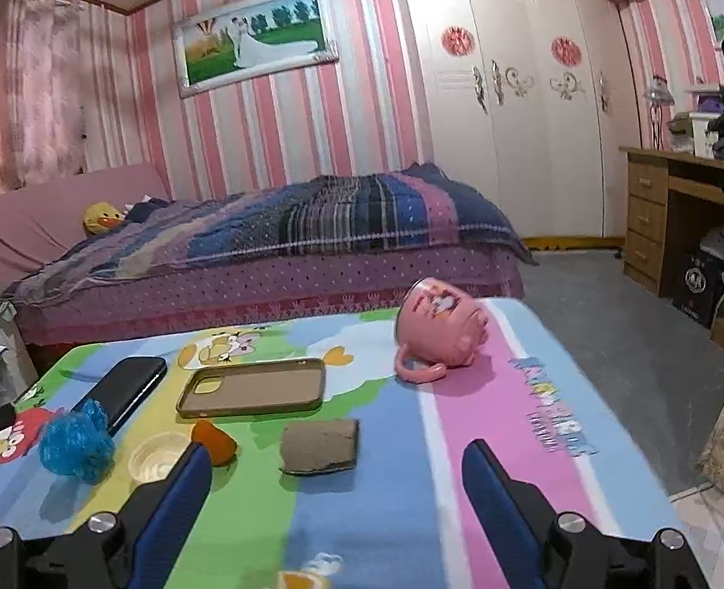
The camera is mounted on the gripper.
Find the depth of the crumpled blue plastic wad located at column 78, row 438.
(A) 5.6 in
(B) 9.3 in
B

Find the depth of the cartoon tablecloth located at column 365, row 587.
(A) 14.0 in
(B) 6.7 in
B

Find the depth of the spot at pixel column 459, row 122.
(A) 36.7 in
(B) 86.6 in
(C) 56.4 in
B

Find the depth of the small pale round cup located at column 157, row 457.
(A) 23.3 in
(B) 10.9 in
B

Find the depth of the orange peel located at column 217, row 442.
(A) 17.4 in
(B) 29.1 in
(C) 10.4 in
C

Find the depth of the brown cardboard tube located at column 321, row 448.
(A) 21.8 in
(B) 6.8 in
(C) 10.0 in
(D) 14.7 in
C

